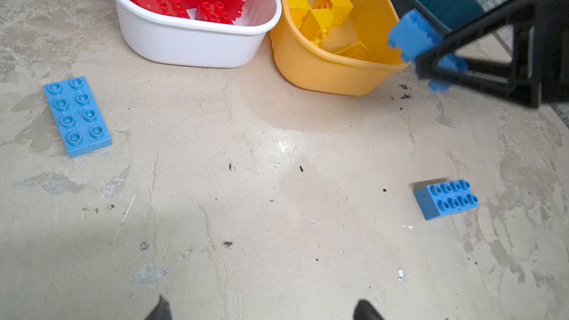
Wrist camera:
### With y measured downward from the top of the image, whose center has the lower y number, the yellow lego located at (332, 0) or the blue lego located at (72, 103)?
the yellow lego

### If x increases rightward in the image, is the image x of the yellow lego located at (332, 0) minus the image x of the blue lego located at (72, 103) positive or negative?
positive

### A bar sliding in from the left side of the image would reach which one last, the yellow lego located at (332, 0) or the blue lego located at (72, 103)?
the yellow lego

### If a robot cleared objects in order of distance from the camera, nearest first, would the blue lego located at (72, 103) be cleared before the yellow lego located at (332, 0)?
yes

### Suppose the picture is drawn on a screen starting at its top row. Which shows up first, the yellow lego located at (332, 0) or the blue lego located at (72, 103)?
the yellow lego

